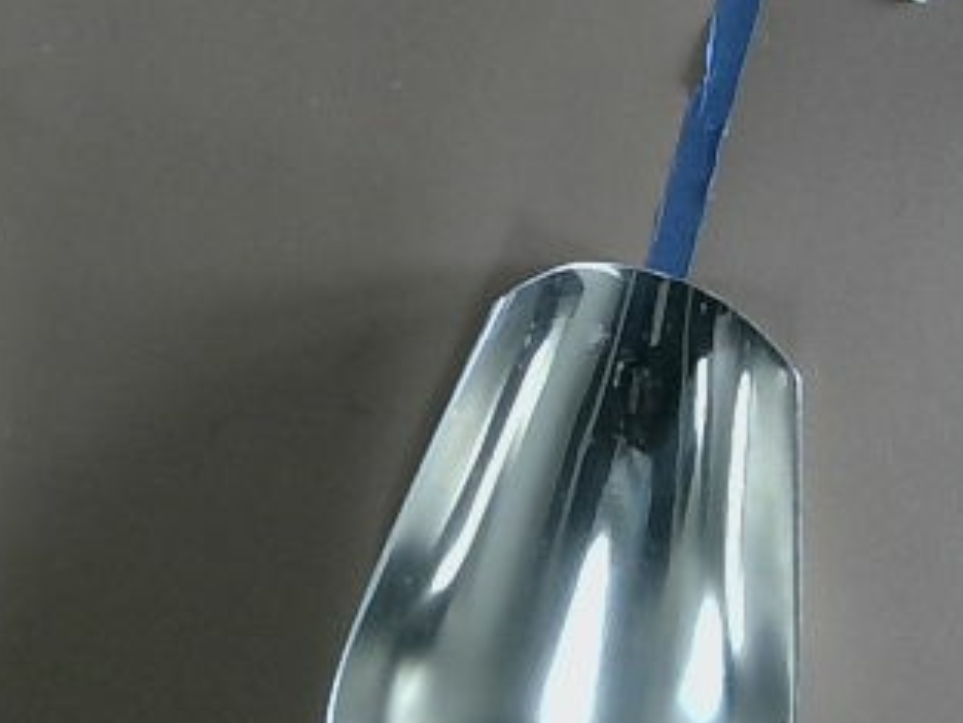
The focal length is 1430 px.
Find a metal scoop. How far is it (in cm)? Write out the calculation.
Location: (566, 678)
Opposite edges: (361, 607), (793, 614)
Size in pixels = √((793 − 361)² + (614 − 607)²) = 432 px
Real size ≈ 9.7 cm
Distance from the camera = focal length × real size ÷ size in pixels = 1430 × 9.7 ÷ 432 = 32.1 cm
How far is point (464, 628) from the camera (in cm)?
31.2
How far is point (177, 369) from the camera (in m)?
0.34
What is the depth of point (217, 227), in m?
0.34
